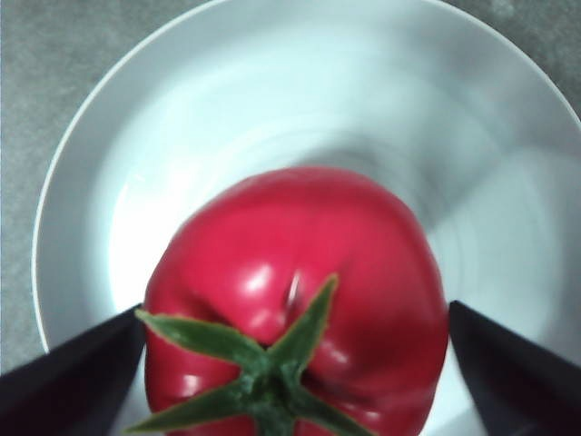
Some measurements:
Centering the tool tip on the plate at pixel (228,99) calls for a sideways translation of 2.5cm to the left.
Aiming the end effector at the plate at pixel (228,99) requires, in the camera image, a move up.
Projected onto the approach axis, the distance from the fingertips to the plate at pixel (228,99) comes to 4.1cm.
